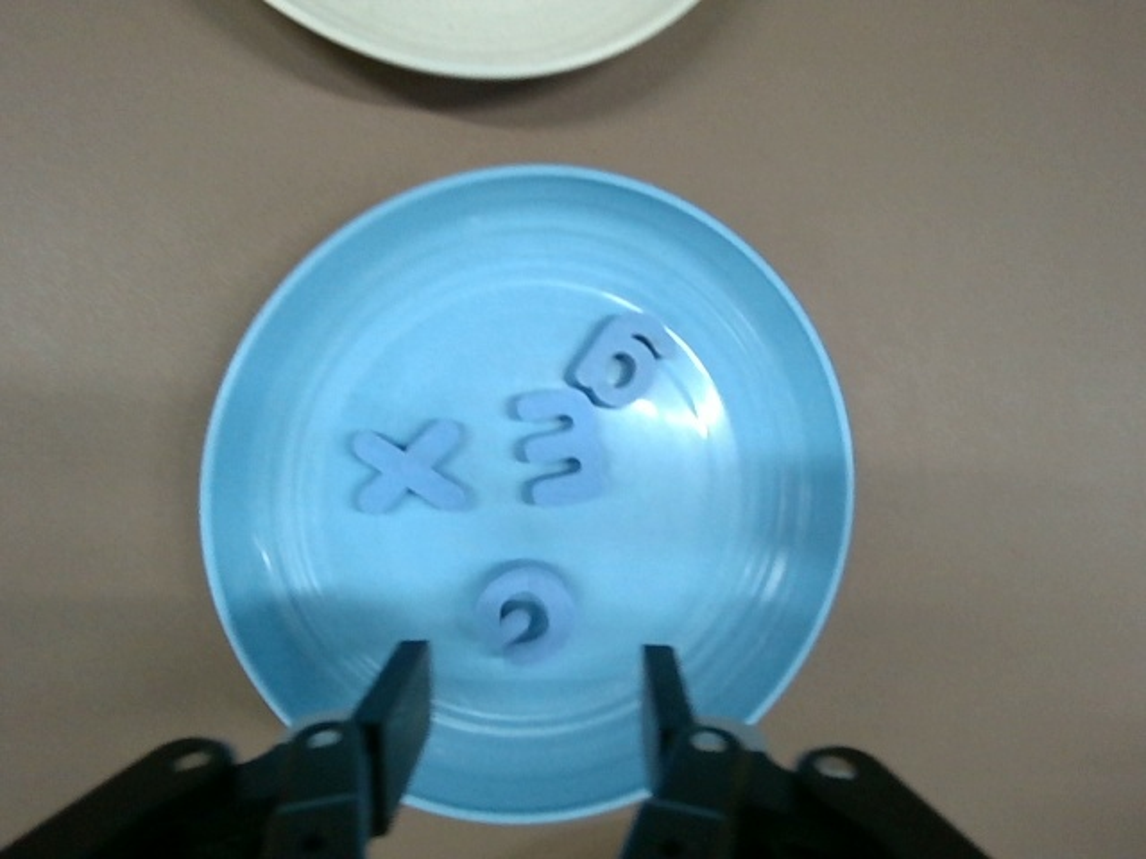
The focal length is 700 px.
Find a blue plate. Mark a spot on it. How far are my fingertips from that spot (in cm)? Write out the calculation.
Where the fingertips would meet: at (535, 699), depth ≈ 16.4 cm
Blue plate: at (359, 305), depth ≈ 20.3 cm
Ahead = object depth − fingertip depth = 20.3 − 16.4 = 3.9 cm
Right of the fingertips ≈ -5.4 cm
Down from the fingertips ≈ -10.1 cm
Total distance = √(ahead² + right² + down²) = √(3.9² + (-5.4)² + (-10.1)²) = 12.1 cm
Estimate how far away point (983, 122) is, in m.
0.26
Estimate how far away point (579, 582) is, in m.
0.23
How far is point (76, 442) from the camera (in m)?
0.20
